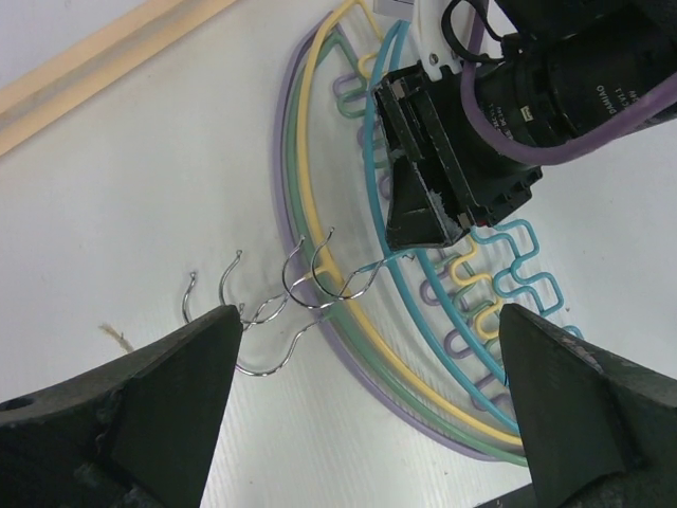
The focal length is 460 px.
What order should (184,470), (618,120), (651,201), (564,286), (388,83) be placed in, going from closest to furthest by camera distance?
(184,470)
(618,120)
(388,83)
(564,286)
(651,201)

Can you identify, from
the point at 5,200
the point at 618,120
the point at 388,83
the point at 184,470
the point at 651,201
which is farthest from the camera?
the point at 651,201

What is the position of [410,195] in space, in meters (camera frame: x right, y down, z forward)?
(0.045, -0.036, 0.278)

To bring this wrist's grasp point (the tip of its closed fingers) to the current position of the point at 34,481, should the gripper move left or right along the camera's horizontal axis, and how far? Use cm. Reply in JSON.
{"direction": "left", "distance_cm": 4.9}

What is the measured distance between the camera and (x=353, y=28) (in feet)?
1.30

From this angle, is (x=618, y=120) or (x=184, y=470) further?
(x=618, y=120)

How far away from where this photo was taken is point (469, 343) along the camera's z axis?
1.110 feet

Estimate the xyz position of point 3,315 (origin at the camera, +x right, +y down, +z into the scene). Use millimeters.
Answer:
(-225, 42, 325)

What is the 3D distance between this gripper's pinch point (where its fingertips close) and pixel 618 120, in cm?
12.3

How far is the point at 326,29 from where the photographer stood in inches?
14.94

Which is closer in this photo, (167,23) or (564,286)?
(167,23)

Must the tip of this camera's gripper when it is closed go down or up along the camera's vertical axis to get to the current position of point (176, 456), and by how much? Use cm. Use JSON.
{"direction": "down", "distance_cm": 2.5}

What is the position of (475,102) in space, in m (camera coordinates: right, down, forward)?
(0.069, -0.076, 0.225)

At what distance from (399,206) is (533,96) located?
114 mm

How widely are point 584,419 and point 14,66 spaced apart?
0.43m

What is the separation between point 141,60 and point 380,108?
21.0 centimetres

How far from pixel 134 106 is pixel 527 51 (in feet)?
0.95

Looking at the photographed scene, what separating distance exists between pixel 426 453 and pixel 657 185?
344 millimetres

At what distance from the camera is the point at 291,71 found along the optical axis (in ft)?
1.24

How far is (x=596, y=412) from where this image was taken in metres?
0.08

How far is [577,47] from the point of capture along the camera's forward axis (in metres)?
0.18

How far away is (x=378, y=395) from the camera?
0.35 meters

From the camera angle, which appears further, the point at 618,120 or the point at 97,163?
the point at 97,163

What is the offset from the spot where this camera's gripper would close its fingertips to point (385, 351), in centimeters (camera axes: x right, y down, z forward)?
(2.6, 5.4, 19.0)

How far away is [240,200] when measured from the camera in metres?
0.36

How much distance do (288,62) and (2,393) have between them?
0.32m

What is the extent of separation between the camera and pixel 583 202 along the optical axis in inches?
16.26
